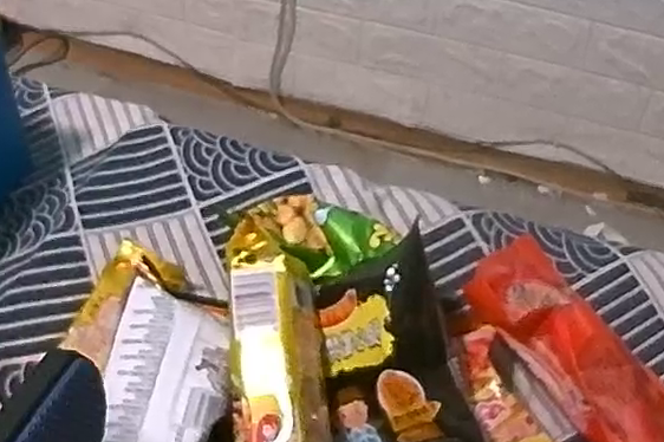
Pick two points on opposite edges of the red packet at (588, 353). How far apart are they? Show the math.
Actual size ≈ 4.3 cm
Endpoints: (550, 389), (613, 330)
Apparent size = √((613 − 550)² + (389 − 330)²) = 86 px
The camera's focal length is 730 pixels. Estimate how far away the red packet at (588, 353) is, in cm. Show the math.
Distance from the camera = focal length × actual size / apparent size = 730 × 4.3 / 86 = 36.5 cm
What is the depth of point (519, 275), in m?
0.37
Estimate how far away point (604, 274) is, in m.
0.43
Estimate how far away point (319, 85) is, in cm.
106.5
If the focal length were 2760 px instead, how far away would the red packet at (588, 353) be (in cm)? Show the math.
Distance from the camera = focal length × actual size / apparent size = 2760 × 4.3 / 86 = 138.0 cm
